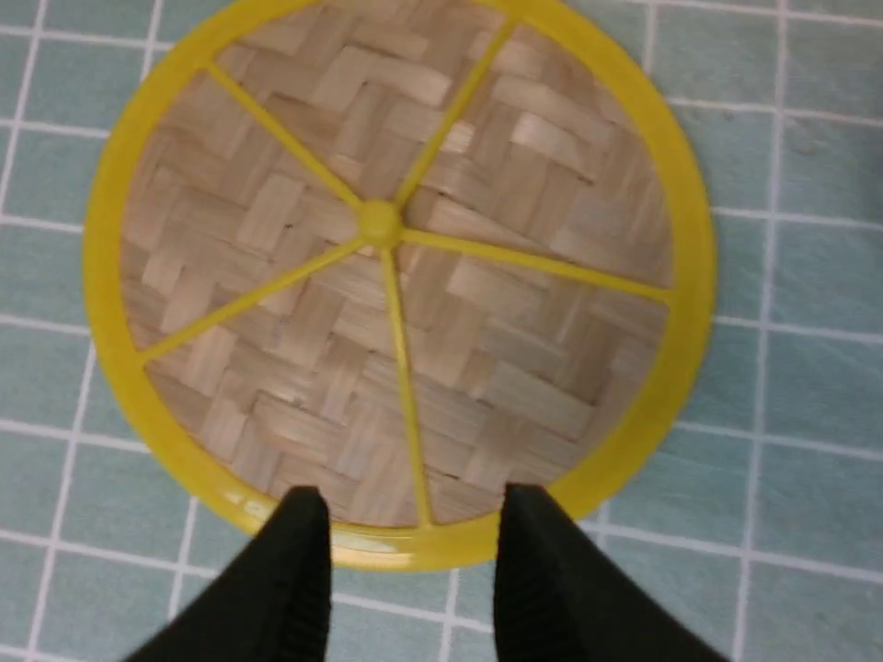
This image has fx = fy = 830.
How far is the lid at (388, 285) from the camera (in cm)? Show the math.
Real size ≈ 21.1 cm
Opposite edges: (84, 285), (715, 285)
Size in the image = 715 - 84 = 631 px
Depth = focal length * real size / size in the image = 830 * 21.1 / 631 = 27.8 cm
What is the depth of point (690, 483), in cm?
27.5
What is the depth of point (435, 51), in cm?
28.4
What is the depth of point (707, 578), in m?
0.27
